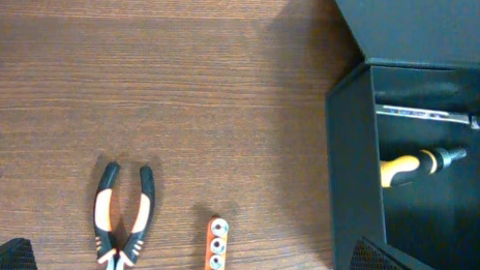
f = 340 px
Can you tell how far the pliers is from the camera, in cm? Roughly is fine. 30
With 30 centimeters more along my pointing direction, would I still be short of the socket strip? No
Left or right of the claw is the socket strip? right
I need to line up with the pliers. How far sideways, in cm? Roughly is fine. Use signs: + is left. 7
